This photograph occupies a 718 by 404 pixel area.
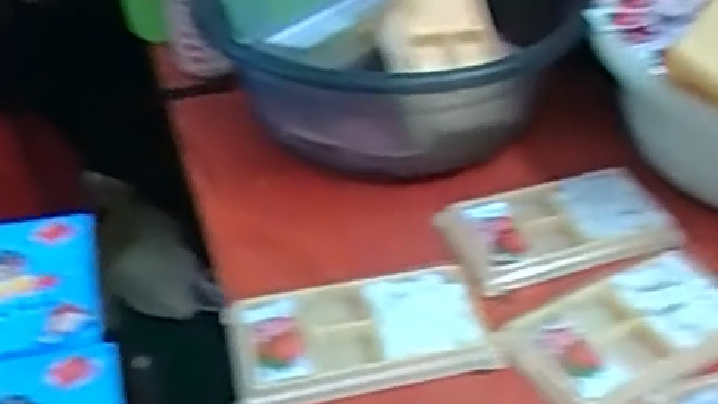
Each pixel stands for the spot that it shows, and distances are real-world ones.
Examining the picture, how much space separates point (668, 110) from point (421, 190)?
171 millimetres

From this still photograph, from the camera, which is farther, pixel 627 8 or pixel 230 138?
pixel 230 138

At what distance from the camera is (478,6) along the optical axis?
25.10 inches

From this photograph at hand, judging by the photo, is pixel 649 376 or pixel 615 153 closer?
pixel 649 376

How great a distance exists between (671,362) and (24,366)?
469mm

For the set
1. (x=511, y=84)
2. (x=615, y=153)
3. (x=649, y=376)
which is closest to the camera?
(x=649, y=376)

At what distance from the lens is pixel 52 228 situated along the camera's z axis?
0.797 m

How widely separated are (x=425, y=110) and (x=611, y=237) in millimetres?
141

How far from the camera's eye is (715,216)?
0.563 meters

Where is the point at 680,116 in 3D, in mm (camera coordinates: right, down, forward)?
(187, -50, 511)

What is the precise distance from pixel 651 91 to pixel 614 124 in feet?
0.270

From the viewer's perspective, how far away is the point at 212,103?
0.679 m

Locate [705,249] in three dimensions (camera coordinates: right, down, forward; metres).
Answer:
(0.221, 0.030, 0.555)

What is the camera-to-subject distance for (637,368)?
459mm

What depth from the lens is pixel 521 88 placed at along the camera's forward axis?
563mm

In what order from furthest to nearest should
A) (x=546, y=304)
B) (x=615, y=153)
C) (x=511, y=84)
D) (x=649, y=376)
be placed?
1. (x=615, y=153)
2. (x=511, y=84)
3. (x=546, y=304)
4. (x=649, y=376)

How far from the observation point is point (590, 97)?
600 mm

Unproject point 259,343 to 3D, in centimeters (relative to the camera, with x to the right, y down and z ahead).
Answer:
(-5.2, 7.5, 48.6)

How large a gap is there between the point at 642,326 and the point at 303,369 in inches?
7.33

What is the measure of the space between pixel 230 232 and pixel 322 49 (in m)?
0.147

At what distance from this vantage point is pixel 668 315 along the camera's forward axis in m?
0.488

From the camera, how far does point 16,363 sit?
68.8cm

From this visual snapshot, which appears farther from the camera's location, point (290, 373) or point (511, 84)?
point (511, 84)
